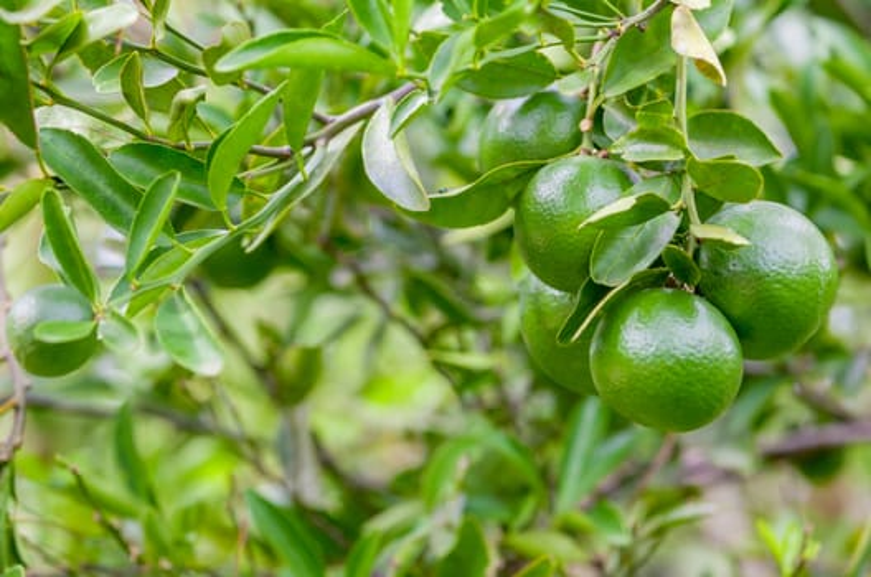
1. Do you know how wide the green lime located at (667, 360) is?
Approx. 57 mm.
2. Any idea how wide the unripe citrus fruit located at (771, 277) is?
Approx. 59 mm.
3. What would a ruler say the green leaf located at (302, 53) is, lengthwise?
Approx. 57 mm.
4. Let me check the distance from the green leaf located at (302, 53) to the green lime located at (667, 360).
Approx. 175 mm.
